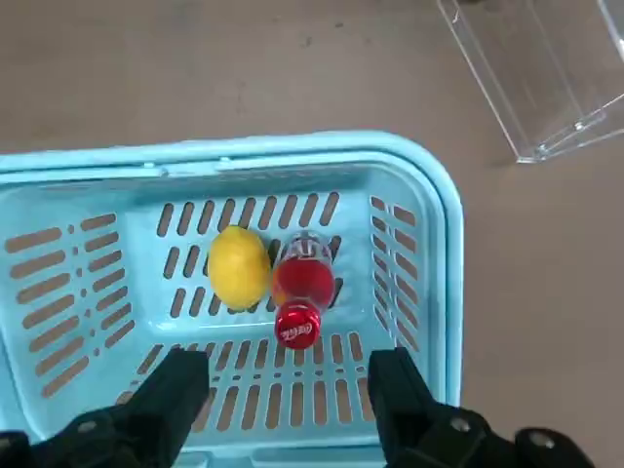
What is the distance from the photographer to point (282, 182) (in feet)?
1.286

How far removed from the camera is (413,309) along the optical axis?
278mm

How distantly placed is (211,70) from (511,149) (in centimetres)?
31.6

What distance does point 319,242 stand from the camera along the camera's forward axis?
38.0cm

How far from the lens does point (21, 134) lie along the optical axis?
385 mm

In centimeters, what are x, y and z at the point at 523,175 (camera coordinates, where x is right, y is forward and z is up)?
(21.9, 39.4, 6.5)

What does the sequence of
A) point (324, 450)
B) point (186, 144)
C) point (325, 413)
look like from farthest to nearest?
point (325, 413)
point (324, 450)
point (186, 144)

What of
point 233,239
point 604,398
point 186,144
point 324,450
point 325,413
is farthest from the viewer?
point 604,398

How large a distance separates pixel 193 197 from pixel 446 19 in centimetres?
30.7

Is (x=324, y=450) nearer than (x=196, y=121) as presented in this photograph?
Yes

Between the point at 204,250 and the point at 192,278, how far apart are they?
35 millimetres

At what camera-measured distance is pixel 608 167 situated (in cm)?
39.2

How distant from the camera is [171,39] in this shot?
1.201 ft

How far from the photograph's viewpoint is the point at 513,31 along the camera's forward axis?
0.364m

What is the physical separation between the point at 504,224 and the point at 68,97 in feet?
1.547

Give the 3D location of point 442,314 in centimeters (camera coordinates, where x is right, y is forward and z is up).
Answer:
(8.0, 23.8, -4.8)

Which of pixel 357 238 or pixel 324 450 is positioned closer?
pixel 324 450

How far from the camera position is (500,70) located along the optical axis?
1.219 ft

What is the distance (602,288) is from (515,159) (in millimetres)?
182

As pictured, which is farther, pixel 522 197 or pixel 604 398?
pixel 604 398

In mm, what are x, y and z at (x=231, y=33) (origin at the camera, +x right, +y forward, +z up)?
(-81, 365, 199)

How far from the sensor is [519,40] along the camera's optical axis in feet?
1.200

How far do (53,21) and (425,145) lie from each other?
38.6 cm
